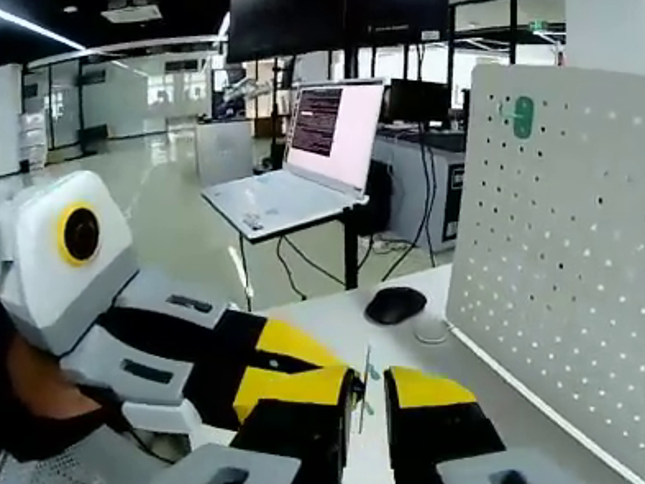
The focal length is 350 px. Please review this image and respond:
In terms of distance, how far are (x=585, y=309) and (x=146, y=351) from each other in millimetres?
351

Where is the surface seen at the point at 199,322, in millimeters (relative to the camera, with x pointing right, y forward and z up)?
(-57, 151, -38)

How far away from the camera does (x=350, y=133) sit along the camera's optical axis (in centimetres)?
69.7

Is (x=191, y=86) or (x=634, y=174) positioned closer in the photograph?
(x=634, y=174)

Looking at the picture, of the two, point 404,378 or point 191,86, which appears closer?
point 404,378

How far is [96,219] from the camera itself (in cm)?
13.2

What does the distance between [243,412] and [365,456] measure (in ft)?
0.838

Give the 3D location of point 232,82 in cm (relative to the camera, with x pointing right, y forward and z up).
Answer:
(-145.3, 483.3, 240.4)

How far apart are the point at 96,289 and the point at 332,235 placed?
2690 mm

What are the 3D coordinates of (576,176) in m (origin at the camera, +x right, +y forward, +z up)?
(0.230, 0.250, 0.055)

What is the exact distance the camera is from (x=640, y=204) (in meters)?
0.190

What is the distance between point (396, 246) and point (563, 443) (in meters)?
2.380

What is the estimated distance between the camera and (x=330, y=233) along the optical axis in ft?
9.336

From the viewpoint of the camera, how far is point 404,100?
258.1 cm

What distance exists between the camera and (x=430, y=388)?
8.9 cm

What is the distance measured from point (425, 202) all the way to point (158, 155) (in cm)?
466.6

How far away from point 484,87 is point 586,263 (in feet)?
0.738

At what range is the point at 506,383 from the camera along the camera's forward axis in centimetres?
37.2

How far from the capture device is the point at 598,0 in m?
1.503

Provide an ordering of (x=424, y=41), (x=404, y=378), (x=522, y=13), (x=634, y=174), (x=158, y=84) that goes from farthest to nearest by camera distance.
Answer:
(x=158, y=84) > (x=522, y=13) > (x=424, y=41) > (x=634, y=174) > (x=404, y=378)

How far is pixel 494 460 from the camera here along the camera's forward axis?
52mm

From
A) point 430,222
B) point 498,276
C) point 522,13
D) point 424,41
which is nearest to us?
point 498,276

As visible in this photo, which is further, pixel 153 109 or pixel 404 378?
pixel 153 109
